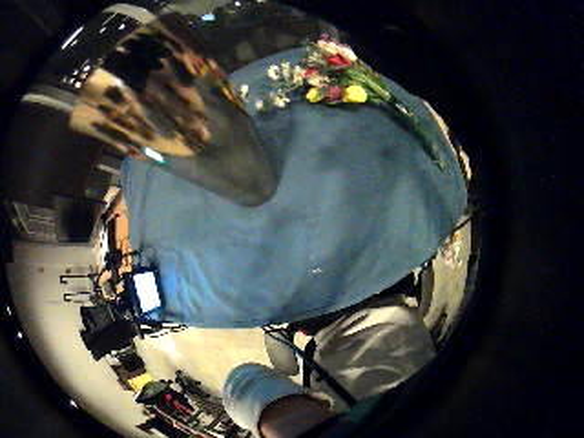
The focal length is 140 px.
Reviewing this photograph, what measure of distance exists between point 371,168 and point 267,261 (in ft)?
0.875

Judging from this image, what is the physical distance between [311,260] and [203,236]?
235 millimetres

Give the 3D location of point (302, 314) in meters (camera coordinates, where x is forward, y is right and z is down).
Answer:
(0.228, 0.097, 0.172)

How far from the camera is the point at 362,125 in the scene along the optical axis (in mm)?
203

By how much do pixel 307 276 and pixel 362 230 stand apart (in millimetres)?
125

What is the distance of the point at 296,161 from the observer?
0.259m

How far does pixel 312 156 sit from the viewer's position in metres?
0.246

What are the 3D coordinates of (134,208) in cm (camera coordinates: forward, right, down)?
(44.4, -44.2, -5.4)

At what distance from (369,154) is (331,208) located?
0.459 feet

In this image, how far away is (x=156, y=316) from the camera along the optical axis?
0.359 meters

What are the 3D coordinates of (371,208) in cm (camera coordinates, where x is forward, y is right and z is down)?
(19.8, 21.0, -2.5)

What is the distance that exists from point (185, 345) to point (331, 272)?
2066 mm

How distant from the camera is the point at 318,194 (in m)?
0.238

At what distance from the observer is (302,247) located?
242 millimetres

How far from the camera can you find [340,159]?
22.4 centimetres

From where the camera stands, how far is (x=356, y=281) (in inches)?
7.79

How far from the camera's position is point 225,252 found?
0.981 ft

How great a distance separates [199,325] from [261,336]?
3.254 ft
